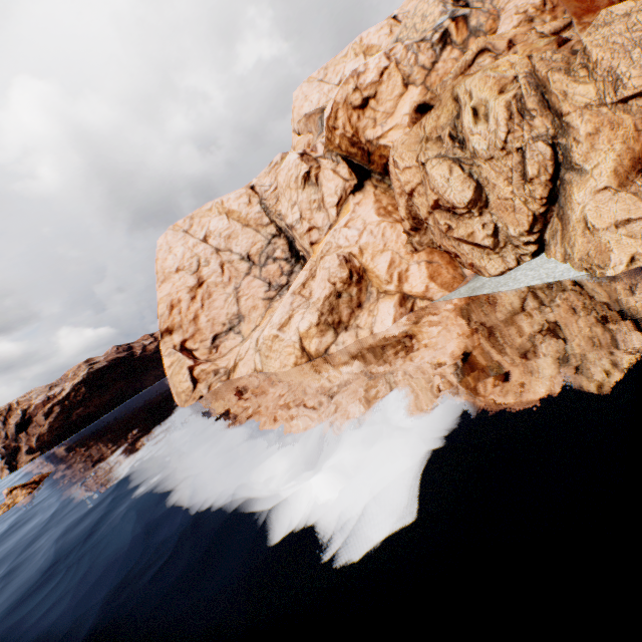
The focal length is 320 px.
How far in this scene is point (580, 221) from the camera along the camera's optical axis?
19344mm

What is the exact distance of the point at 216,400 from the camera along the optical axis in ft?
127

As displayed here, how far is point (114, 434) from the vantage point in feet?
177

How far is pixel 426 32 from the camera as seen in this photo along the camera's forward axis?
36.7m

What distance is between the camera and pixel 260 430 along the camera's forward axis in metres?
23.8

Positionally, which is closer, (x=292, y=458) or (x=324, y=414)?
(x=292, y=458)

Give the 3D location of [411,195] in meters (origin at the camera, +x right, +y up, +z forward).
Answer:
(8.43, 11.69, 29.81)

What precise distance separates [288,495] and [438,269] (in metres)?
24.6

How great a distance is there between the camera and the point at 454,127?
2567cm

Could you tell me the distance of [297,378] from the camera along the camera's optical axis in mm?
30297

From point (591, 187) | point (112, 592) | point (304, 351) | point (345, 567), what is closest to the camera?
point (345, 567)

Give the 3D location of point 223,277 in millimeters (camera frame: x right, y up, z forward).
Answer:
(-17377, 7753, 57031)

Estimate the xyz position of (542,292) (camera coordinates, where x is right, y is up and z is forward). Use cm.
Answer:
(1404, 181, 2038)

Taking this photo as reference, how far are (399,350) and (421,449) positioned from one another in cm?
1100

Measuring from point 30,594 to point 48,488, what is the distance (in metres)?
31.3

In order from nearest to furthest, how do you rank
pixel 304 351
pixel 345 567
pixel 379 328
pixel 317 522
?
pixel 345 567
pixel 317 522
pixel 379 328
pixel 304 351

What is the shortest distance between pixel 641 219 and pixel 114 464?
165ft

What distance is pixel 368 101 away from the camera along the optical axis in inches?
1505

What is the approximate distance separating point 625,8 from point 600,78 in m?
7.55

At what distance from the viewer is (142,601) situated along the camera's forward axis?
45.6 ft

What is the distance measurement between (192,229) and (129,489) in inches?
1837

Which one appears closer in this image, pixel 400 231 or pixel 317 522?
pixel 317 522

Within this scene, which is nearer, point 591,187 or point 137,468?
point 591,187
